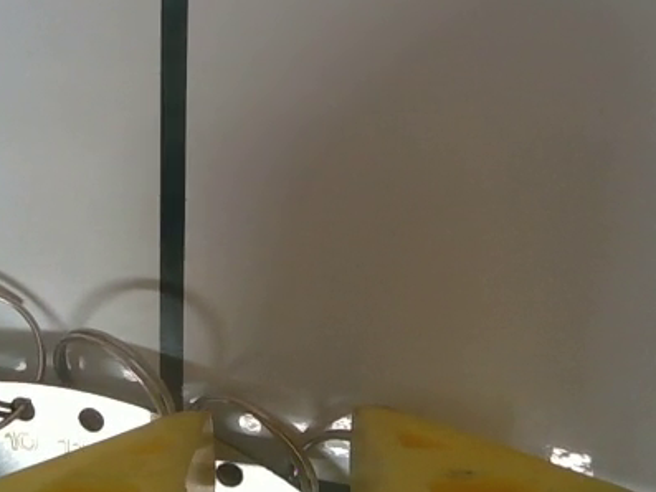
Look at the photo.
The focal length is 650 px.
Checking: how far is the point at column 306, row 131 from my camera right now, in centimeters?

approximately 9.0 cm

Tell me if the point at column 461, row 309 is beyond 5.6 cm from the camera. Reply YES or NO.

YES

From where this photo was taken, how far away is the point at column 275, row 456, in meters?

approximately 0.105 m

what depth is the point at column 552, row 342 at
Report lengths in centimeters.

approximately 9.5 cm

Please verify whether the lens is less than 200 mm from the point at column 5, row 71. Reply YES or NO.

YES

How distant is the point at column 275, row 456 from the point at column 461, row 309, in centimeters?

approximately 3.8 cm

